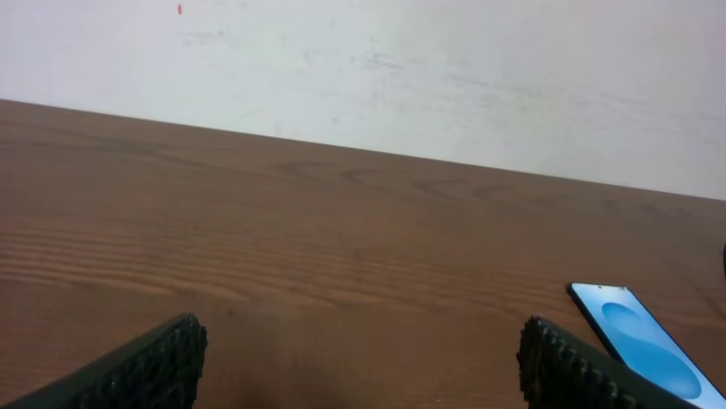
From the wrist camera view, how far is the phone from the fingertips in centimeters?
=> 36.7
